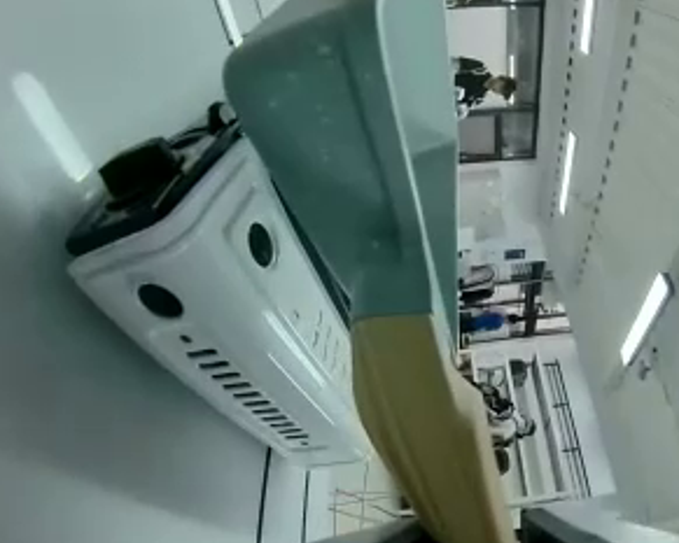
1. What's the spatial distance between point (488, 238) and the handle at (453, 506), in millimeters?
Around 4811 millimeters.
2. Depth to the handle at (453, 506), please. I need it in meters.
Roughly 0.069 meters from the viewpoint.
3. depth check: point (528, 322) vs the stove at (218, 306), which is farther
That would be point (528, 322).
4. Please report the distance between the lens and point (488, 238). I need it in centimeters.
Roughly 445.4 centimeters from the viewpoint.
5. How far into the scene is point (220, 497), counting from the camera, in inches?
It's roughly 9.4 inches from the lens.
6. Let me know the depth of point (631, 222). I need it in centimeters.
286.0 centimeters, roughly.
